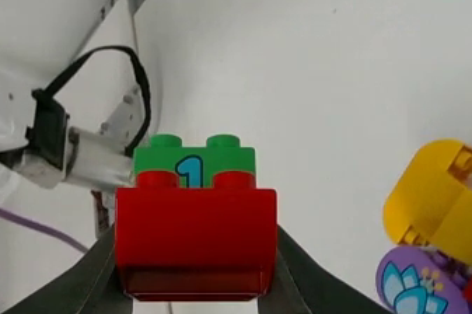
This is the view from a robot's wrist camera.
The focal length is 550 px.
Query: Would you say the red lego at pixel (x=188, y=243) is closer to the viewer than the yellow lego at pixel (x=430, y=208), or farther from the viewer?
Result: closer
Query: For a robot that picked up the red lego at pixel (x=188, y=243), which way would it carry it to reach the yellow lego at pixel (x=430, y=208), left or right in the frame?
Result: right
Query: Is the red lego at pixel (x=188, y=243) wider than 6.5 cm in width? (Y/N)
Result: N
